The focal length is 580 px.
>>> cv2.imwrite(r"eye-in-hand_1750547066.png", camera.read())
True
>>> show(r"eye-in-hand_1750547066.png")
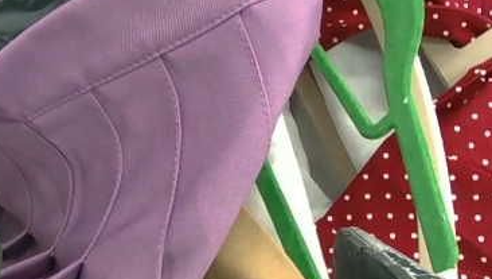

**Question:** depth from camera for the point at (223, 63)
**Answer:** 0.228 metres

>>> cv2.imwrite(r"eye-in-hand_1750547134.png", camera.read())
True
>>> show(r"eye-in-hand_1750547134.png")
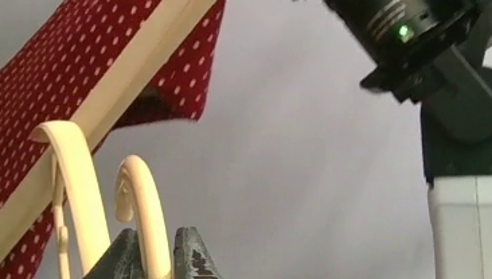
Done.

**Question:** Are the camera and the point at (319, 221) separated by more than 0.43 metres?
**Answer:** Yep

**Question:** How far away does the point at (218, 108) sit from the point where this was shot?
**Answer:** 0.732 metres

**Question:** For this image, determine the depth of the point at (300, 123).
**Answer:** 0.724 metres

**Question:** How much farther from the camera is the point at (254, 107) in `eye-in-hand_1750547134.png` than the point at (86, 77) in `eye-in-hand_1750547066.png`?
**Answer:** 0.477 metres

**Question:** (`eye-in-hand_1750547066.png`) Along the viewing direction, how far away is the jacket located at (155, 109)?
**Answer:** 0.244 metres

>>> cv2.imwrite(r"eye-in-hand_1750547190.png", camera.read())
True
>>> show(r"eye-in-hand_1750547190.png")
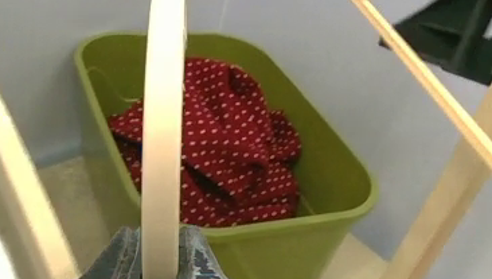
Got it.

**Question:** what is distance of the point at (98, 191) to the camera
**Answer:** 0.704 metres

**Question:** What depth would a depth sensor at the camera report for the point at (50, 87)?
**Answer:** 0.750 metres

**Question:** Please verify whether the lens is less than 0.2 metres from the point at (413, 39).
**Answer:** Nope

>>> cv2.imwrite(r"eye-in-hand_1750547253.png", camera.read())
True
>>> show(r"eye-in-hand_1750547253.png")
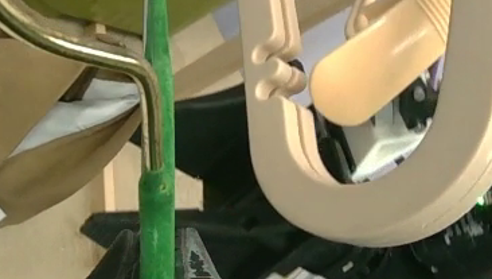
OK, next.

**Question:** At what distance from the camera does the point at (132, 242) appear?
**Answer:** 0.125 metres

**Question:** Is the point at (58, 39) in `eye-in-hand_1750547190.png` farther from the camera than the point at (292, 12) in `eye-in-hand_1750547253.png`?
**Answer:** Yep

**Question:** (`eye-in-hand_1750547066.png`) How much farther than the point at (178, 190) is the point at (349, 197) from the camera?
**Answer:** 0.135 metres

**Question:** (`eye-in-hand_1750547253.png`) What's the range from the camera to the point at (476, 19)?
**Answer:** 0.151 metres

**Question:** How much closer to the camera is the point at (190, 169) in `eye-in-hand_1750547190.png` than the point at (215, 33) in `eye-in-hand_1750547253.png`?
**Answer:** 0.255 metres

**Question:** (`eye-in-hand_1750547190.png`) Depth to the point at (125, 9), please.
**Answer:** 0.775 metres

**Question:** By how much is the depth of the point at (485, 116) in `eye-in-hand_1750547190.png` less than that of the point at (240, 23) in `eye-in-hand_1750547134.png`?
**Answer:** 0.347 metres

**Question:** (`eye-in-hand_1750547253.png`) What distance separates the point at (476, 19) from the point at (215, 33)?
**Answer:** 0.715 metres

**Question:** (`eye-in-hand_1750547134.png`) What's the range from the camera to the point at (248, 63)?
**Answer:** 0.715 metres

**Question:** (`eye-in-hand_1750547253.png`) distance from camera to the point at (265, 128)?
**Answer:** 0.181 metres

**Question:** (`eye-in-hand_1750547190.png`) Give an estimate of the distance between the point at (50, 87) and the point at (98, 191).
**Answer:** 0.162 metres

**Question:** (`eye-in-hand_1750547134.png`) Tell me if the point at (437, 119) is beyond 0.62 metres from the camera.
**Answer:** Nope

